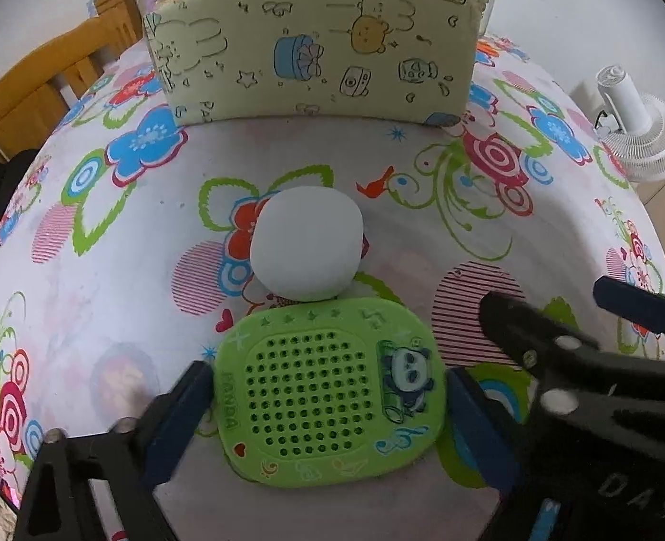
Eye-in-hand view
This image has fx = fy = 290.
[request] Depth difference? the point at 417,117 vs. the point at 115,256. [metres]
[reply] About 0.037 meters.
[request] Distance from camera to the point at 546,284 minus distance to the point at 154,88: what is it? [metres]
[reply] About -0.087 meters.
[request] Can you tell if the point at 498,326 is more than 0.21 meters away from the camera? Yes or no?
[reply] No.
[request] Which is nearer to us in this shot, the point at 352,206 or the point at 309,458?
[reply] The point at 309,458.
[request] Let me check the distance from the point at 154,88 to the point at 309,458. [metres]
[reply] About 0.339 meters.
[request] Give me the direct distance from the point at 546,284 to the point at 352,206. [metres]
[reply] About 0.116 meters.
